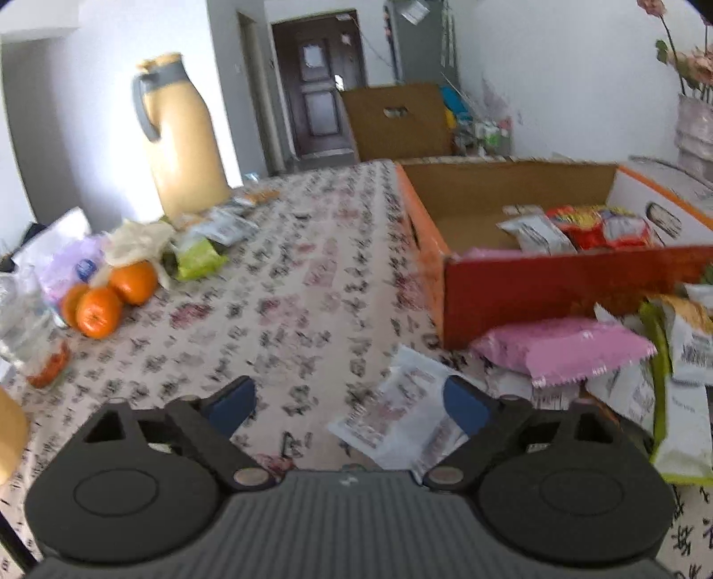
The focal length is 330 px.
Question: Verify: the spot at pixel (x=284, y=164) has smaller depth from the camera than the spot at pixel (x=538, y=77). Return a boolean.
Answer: False

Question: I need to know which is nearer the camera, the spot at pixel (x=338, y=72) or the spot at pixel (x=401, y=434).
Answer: The spot at pixel (x=401, y=434)

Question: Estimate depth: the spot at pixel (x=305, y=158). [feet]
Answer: 13.8 ft

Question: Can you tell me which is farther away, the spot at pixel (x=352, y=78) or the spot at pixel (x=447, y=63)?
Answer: The spot at pixel (x=352, y=78)

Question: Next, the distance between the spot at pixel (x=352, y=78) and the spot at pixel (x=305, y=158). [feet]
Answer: 4.3 ft

